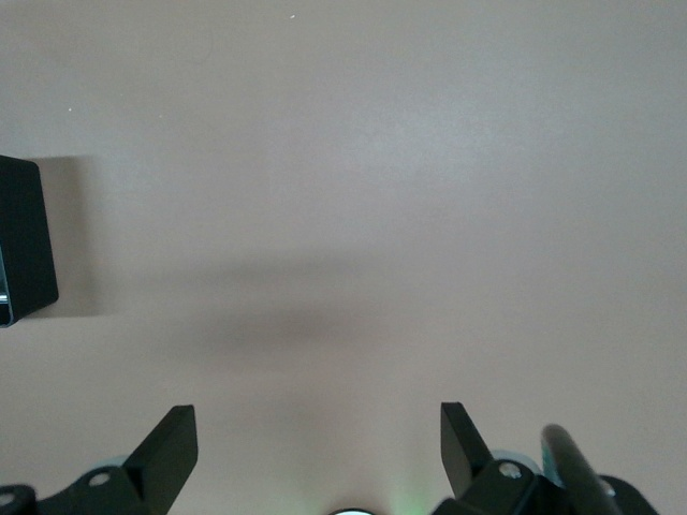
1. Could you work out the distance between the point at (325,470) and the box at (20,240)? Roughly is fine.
approx 59 centimeters
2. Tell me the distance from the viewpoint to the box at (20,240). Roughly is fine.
Looks like 58 centimeters.
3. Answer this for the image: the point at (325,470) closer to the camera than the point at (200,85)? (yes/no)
No.
